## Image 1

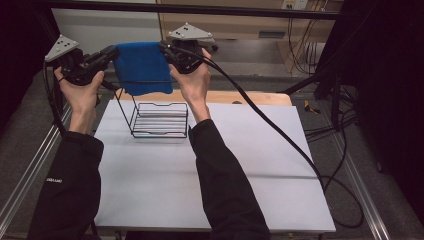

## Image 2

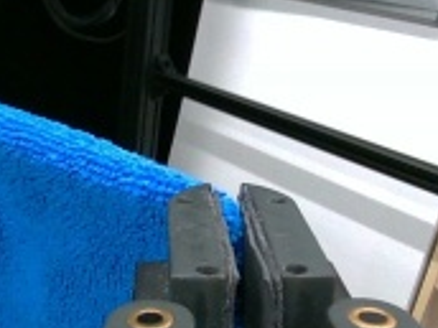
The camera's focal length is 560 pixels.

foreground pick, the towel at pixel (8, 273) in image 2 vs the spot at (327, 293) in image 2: The spot at (327, 293) in image 2
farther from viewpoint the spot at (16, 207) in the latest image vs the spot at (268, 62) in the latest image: The spot at (268, 62) in the latest image
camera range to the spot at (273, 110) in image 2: 45.0 inches
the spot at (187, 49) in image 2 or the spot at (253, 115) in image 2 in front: The spot at (253, 115) in image 2
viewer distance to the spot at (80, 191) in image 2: 5.5 inches
